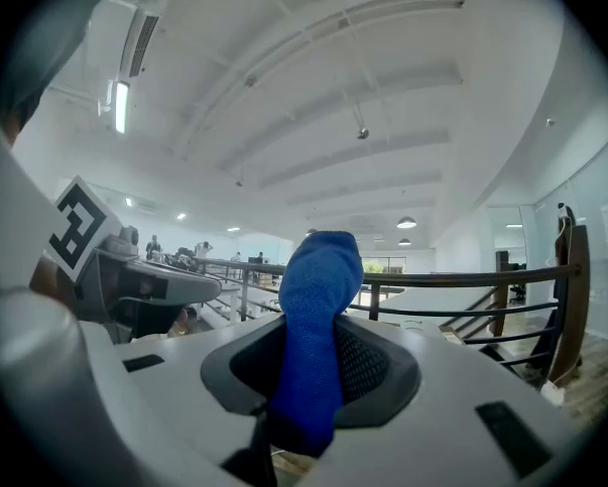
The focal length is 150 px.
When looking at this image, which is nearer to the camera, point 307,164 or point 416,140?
point 416,140

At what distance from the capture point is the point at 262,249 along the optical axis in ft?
18.647

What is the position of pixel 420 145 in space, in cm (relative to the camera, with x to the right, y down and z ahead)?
(241.1, -203.6, 234.0)

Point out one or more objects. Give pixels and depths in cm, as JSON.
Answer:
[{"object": "blue terry cloth", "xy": [312, 317], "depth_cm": 8.7}]

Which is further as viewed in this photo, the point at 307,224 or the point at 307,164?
the point at 307,224

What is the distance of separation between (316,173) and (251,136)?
1816mm

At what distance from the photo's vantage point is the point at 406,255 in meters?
5.241

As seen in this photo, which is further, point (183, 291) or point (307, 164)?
point (307, 164)

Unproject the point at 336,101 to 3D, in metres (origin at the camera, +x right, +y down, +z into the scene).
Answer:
(0.496, -2.290, 1.884)

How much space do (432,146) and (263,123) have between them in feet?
11.298

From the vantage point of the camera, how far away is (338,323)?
0.278ft

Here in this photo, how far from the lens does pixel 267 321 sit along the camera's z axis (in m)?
0.088

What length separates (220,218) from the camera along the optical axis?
176.20 inches

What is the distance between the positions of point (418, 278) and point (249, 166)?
413.9 centimetres

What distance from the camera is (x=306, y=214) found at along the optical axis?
5.849 metres

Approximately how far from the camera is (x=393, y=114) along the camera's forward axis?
190.9 cm

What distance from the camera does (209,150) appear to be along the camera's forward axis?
289.6 cm

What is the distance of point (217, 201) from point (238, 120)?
257.3 cm
